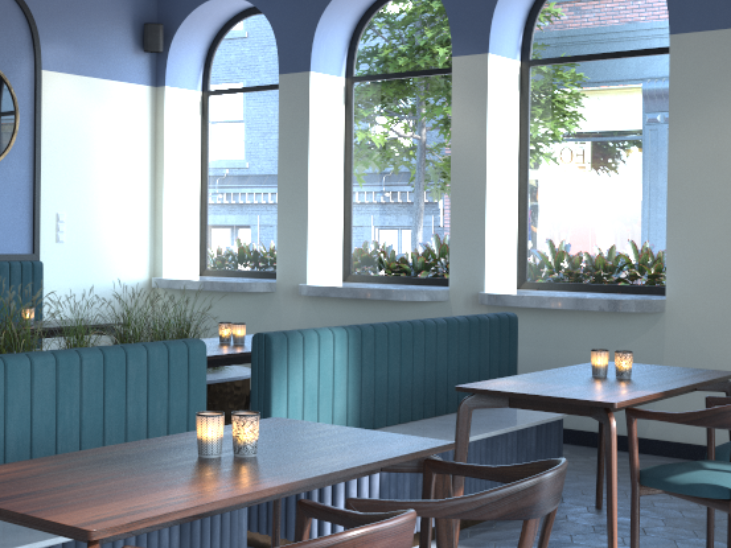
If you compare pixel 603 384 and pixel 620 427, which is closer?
pixel 603 384

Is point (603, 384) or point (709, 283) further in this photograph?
point (709, 283)

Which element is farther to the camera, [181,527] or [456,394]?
[456,394]

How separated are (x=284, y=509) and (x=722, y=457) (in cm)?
187

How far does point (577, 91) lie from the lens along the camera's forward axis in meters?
8.49

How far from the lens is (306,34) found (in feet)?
30.4

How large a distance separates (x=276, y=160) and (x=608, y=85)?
3034 millimetres

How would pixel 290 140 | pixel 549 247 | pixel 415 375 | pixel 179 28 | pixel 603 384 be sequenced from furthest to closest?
pixel 179 28, pixel 290 140, pixel 549 247, pixel 415 375, pixel 603 384

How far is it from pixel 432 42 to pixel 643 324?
113 inches

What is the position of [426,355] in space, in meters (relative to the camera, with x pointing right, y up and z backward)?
(0.30, -0.41, -5.97)

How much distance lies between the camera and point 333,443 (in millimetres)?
3475

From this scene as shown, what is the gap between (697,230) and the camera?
751cm

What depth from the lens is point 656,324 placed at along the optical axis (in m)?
7.67

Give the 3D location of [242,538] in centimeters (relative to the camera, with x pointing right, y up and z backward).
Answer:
(-45, -96, -425)

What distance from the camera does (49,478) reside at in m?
2.86

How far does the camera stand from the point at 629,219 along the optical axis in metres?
8.28

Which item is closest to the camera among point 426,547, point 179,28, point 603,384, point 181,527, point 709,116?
point 426,547

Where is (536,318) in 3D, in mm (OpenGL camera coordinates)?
(1160, -306, -8154)

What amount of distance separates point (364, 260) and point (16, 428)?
19.2ft

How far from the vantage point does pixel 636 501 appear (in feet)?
15.4

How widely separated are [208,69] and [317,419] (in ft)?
19.5

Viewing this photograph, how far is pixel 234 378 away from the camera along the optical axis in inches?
292

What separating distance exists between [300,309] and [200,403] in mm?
4727
